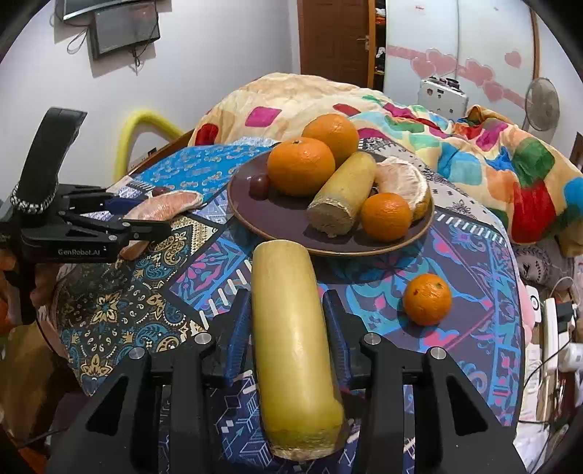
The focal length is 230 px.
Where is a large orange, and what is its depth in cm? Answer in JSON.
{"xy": [300, 165], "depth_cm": 17.9}
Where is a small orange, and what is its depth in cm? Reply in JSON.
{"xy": [428, 295], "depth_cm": 10.7}
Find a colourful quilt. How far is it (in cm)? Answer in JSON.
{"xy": [272, 101], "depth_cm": 56.8}
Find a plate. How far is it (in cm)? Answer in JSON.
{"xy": [280, 216], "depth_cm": 18.9}
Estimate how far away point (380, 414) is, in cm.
4.3
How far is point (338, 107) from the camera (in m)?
0.51
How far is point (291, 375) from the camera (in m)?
0.08
